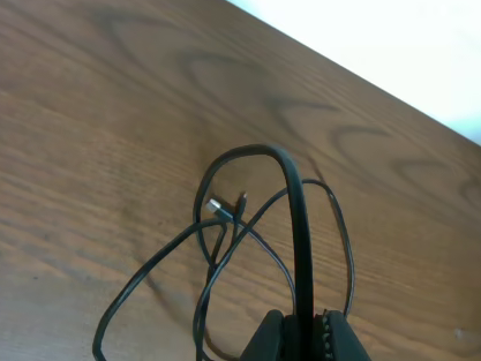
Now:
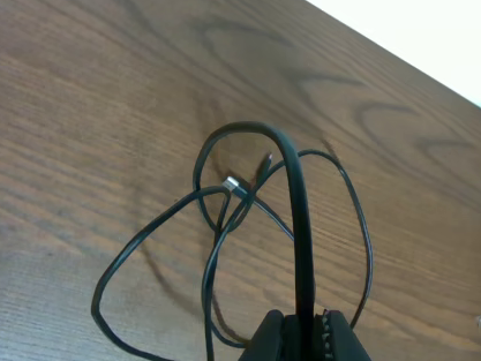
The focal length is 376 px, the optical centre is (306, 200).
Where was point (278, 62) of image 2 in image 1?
[257, 90]
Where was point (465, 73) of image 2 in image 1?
[434, 97]
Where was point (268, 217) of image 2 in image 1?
[250, 237]
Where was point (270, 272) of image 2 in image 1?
[253, 291]
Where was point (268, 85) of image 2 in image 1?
[248, 112]
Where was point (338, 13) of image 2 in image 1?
[313, 44]
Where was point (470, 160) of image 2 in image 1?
[442, 179]
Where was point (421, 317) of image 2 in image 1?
[401, 331]
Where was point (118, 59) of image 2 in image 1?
[104, 90]
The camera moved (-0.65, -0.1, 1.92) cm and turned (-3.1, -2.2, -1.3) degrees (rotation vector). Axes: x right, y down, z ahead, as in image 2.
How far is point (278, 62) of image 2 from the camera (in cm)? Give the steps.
Match in image 1: (257, 90)
Lens distortion: small
Without the rotation = (257, 90) rotated by (3.1, 2.2, 1.3) degrees = (274, 67)
Disparity in y = 67 - 62 = 5 px, too small to triangulate
Depth by eye ≈ 42.6 cm
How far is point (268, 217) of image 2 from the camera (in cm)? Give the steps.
Match in image 1: (250, 237)
Lens distortion: small
Without the rotation = (250, 237) rotated by (3.1, 2.2, 1.3) degrees = (264, 215)
Disparity in x = 264 - 268 = -4 px, too small to triangulate
Depth by eye ≈ 39.8 cm
